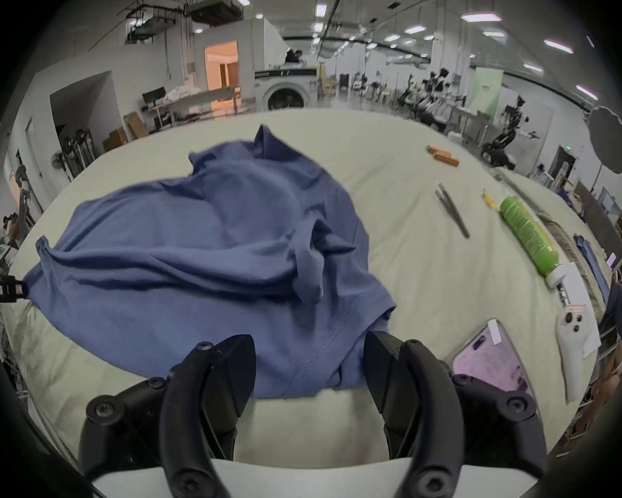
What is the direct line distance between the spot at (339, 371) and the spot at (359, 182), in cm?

I get 24.9 cm.

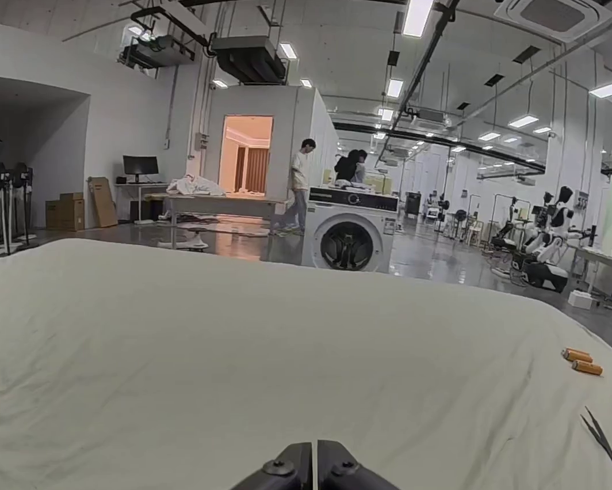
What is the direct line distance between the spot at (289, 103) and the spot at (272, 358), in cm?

I get 715.6 cm.

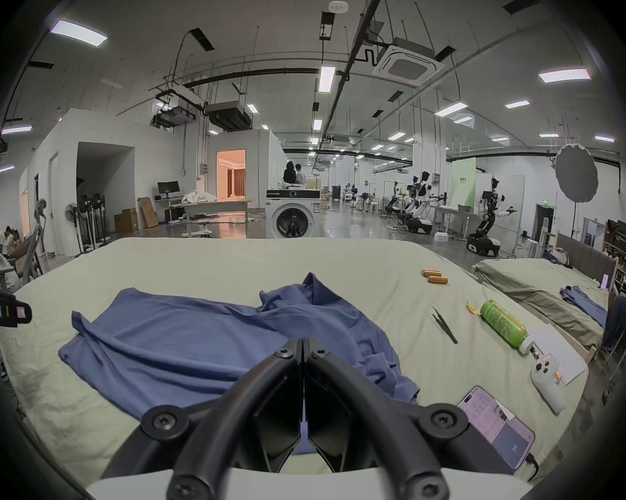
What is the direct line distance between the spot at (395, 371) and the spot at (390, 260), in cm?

I get 58.3 cm.

